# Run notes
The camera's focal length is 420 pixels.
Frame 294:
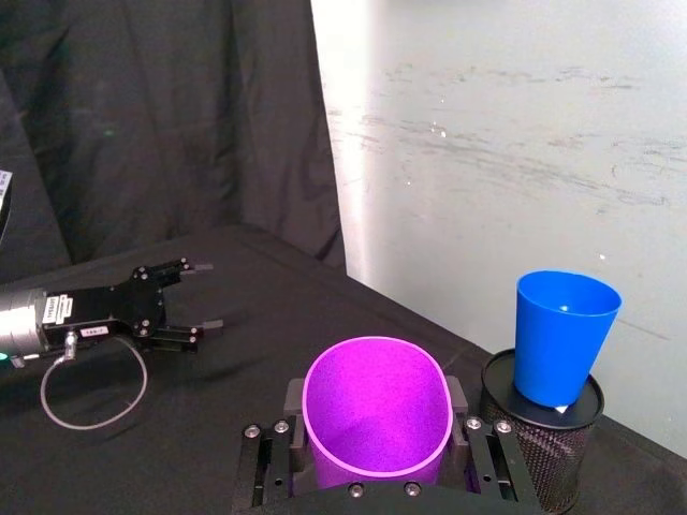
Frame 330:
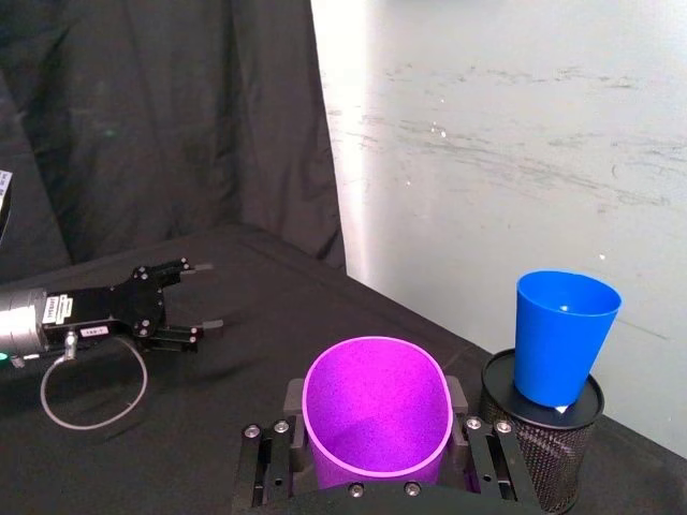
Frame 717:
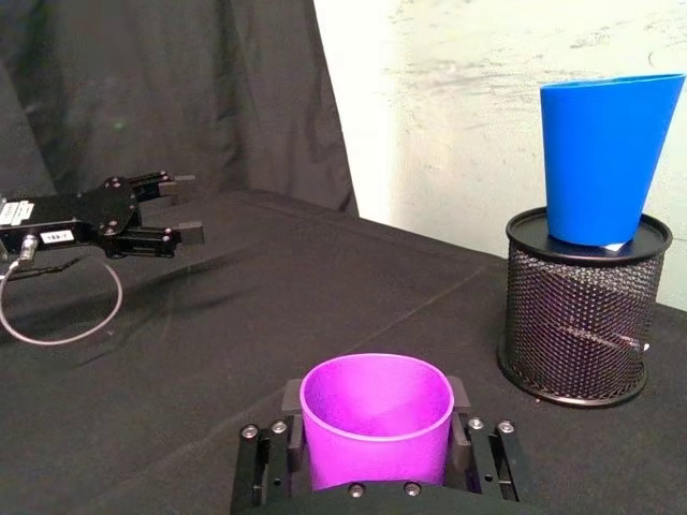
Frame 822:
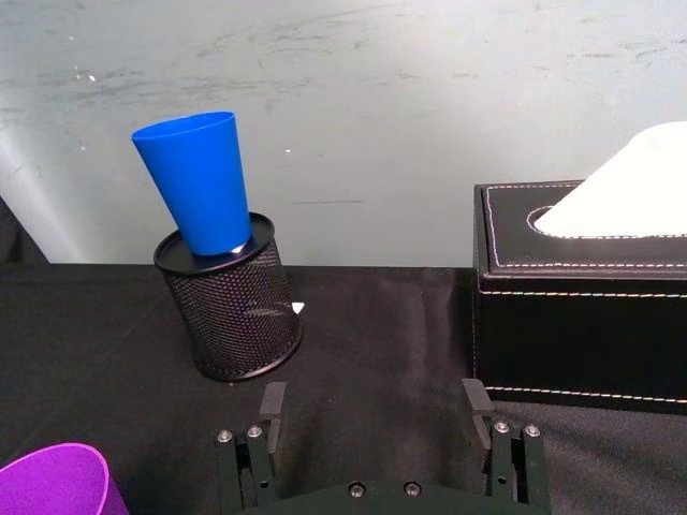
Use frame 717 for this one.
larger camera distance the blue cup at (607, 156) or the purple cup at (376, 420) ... The blue cup.
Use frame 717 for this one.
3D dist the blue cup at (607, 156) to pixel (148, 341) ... 36 centimetres.
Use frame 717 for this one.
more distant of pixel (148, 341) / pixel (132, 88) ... Pixel (132, 88).
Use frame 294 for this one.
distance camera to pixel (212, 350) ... 52 centimetres.
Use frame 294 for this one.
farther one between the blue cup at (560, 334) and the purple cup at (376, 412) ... The blue cup.
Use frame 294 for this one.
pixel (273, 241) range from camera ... 82 centimetres.
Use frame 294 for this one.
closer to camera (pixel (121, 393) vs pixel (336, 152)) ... Pixel (121, 393).
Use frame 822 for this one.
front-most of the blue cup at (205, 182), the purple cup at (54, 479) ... The purple cup.
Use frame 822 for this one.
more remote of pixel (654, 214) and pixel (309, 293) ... Pixel (309, 293).
